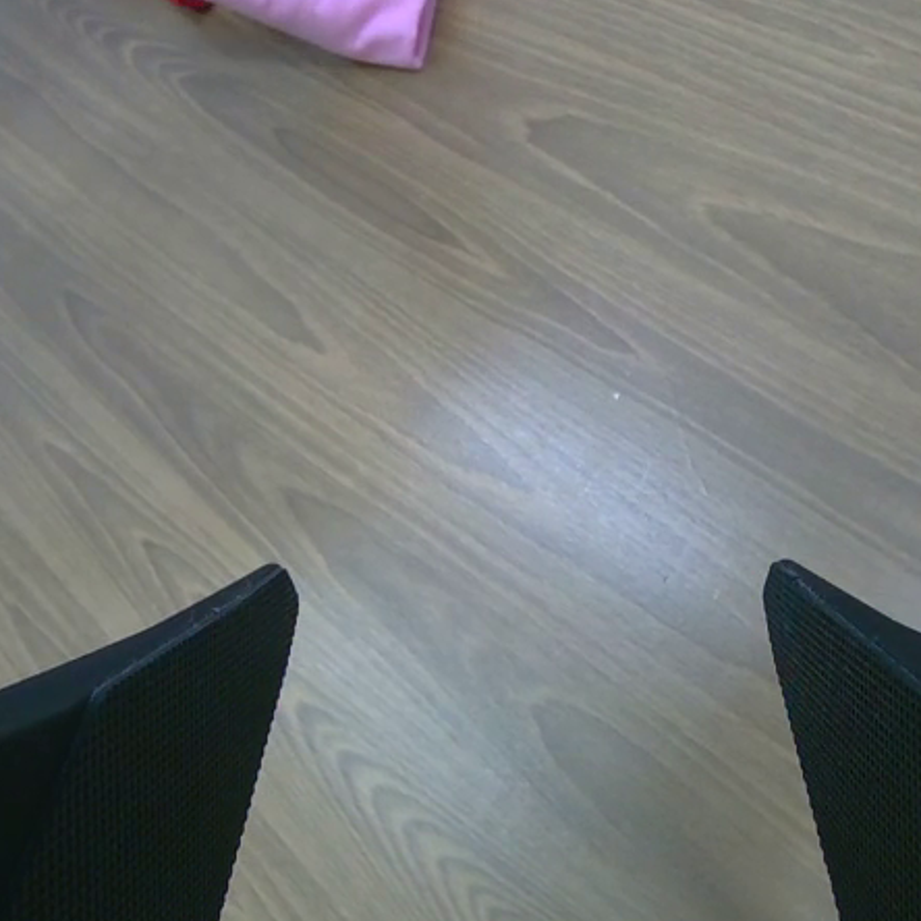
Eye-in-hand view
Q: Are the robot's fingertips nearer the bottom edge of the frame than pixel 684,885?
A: Nope.
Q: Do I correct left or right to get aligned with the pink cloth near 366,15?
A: Left.
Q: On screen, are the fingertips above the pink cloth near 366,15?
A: Nope.
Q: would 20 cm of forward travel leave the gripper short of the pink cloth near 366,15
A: Yep.
